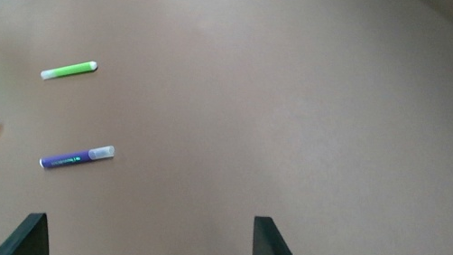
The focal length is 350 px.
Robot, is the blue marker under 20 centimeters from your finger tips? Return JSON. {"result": false}
